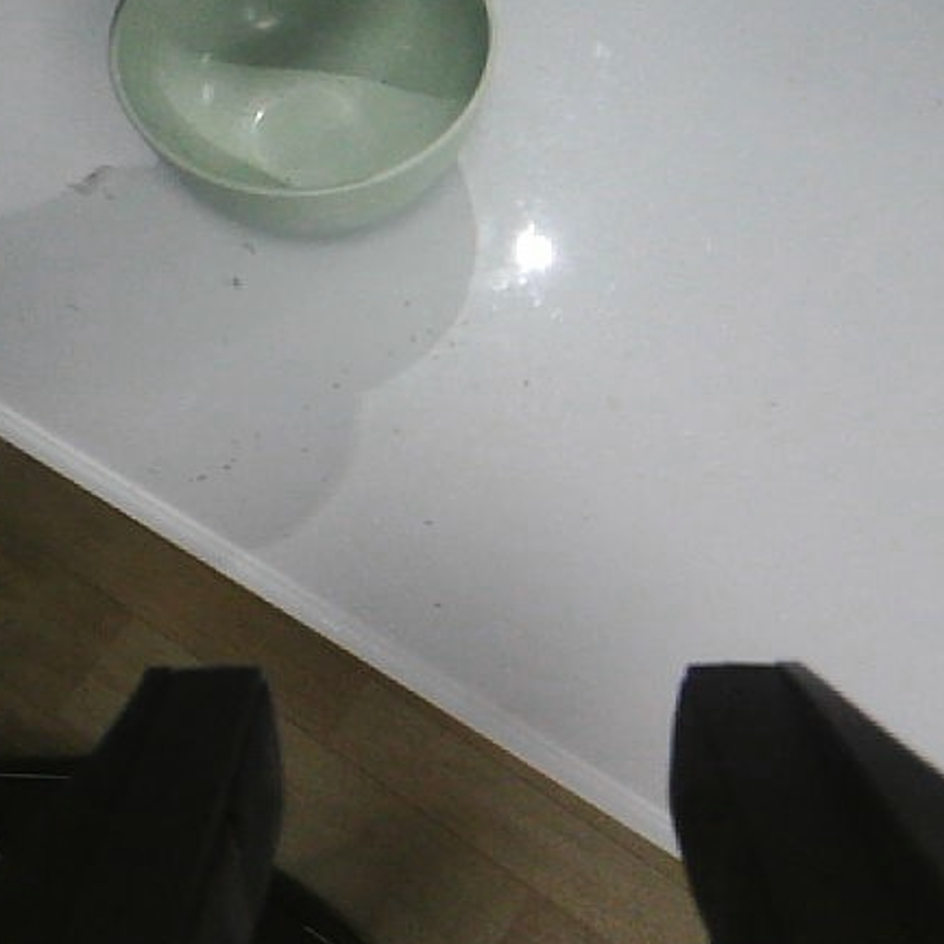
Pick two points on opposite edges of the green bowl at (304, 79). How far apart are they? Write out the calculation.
True size ≈ 12.4 cm
Edge pixels: (118, 98), (476, 98)
Size in pixels = 476 − 118 = 358 px
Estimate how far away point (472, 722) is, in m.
0.343
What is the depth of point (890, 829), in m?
0.081
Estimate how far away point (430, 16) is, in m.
0.410
